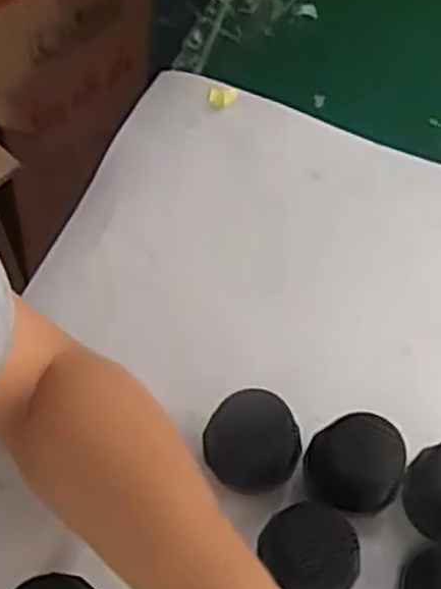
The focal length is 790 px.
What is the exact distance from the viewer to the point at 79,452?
0.315 metres

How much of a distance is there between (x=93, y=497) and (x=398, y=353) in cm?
21.7

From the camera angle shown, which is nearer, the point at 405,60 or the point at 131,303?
the point at 131,303

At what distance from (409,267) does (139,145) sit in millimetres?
194

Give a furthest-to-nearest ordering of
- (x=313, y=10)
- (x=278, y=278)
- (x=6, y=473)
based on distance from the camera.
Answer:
1. (x=313, y=10)
2. (x=278, y=278)
3. (x=6, y=473)

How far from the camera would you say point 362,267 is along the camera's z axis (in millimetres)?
481

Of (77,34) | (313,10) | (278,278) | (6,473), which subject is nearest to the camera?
(6,473)

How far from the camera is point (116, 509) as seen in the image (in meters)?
0.285

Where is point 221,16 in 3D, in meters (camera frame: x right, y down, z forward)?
(0.000, -0.199, 0.597)

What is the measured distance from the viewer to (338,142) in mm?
535

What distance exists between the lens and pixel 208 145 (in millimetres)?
531

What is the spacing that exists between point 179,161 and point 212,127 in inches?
1.35

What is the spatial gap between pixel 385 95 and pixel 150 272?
20.7 cm

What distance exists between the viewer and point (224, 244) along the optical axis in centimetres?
49.1

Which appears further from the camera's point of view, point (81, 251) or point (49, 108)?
point (49, 108)

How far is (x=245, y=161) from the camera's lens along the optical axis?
52.0 centimetres

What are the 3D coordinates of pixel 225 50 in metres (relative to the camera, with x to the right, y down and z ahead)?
(0.003, -0.172, 0.585)

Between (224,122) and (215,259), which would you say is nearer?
(215,259)

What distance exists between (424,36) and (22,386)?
0.400 metres

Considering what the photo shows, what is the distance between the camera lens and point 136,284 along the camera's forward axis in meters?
0.481

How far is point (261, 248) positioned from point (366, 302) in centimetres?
7.1

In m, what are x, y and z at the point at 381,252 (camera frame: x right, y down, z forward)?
(0.097, -0.025, 0.488)

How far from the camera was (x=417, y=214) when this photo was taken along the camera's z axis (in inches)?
19.90
